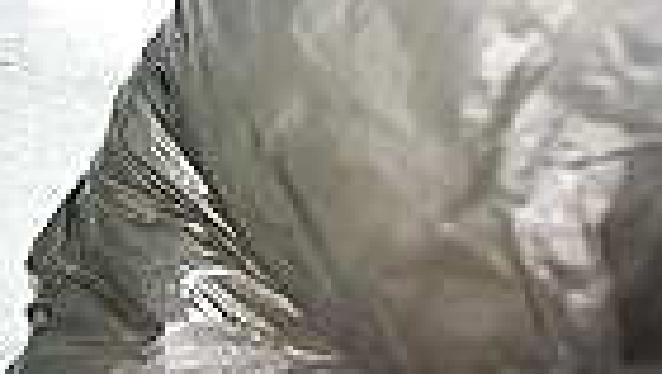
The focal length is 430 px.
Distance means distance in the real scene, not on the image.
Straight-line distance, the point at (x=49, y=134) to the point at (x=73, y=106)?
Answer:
5.1 cm.
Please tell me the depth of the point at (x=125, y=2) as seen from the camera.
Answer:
62.6 cm.
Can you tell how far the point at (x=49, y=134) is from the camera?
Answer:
62.3 cm.
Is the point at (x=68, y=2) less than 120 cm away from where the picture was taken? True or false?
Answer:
True.
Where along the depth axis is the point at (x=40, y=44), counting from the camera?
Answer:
61.2 cm.
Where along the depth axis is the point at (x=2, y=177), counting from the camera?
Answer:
61.1 cm.
